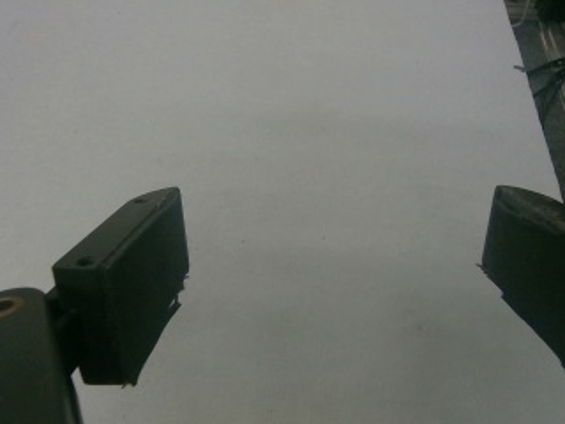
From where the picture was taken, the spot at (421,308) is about 5.1 inches away.
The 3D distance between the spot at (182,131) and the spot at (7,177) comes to 2.8 inches.
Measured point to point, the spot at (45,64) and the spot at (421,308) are 8.0 inches apart.
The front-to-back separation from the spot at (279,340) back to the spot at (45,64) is 2.5 inches.
